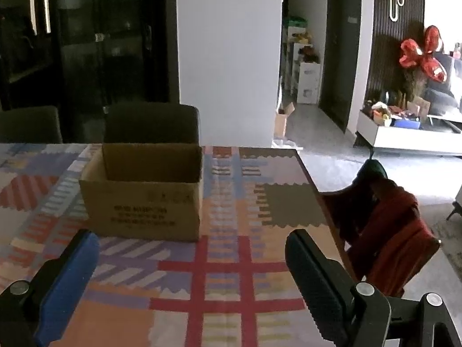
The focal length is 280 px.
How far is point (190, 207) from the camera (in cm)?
49.1
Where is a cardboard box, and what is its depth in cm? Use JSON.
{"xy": [139, 190], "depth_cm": 47.9}
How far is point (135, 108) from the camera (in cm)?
100.6
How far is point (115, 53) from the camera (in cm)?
163.5
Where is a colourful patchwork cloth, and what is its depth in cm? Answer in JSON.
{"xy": [179, 333], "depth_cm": 36.2}
